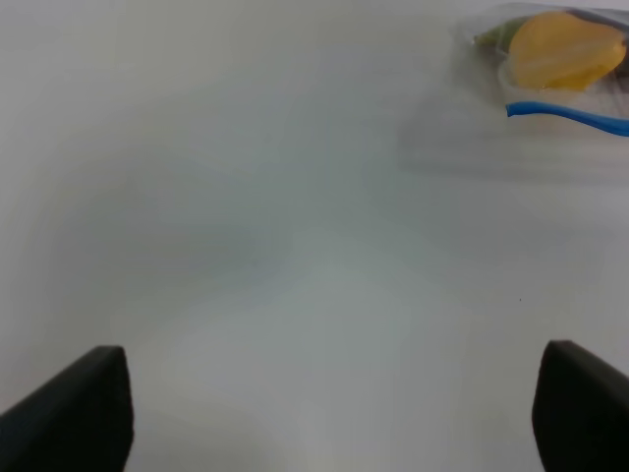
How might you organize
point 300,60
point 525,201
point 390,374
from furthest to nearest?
point 300,60
point 525,201
point 390,374

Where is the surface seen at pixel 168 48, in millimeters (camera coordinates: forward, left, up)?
(508, 128, 162)

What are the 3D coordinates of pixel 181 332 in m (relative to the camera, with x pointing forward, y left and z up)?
(0.341, 0.079, -0.053)

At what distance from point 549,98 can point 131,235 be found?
0.340 metres

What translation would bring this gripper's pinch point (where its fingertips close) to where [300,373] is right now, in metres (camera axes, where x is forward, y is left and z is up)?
(0.205, 0.014, -0.043)

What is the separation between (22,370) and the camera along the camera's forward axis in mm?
324

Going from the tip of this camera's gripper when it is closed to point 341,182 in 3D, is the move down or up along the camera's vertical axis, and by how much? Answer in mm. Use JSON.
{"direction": "up", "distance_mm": 71}

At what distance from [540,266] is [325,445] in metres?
0.180

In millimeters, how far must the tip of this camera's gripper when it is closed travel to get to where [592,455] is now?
50

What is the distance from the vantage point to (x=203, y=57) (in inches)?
19.81

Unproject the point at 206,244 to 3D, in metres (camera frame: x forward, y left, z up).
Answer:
(0.381, 0.072, -0.003)

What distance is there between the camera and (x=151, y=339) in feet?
1.108

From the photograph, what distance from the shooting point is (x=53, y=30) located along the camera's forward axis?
1.701 feet

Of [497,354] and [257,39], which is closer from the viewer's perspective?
[497,354]

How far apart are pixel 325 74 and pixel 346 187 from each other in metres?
0.129

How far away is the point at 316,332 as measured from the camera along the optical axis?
1.131 feet

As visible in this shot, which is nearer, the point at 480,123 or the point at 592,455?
the point at 592,455

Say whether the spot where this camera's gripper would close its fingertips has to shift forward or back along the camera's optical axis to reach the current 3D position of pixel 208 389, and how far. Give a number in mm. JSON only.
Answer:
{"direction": "forward", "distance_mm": 197}

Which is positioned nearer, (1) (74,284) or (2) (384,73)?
(1) (74,284)

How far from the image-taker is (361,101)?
476 mm

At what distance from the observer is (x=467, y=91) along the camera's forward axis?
489 millimetres

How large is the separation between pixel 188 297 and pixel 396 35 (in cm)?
31.6

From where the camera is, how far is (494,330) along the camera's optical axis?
35.0cm

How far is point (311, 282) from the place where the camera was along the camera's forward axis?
36.6cm

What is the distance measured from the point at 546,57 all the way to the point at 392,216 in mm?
193

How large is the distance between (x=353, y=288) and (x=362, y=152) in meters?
0.121

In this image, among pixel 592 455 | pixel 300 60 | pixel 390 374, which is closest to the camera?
pixel 592 455
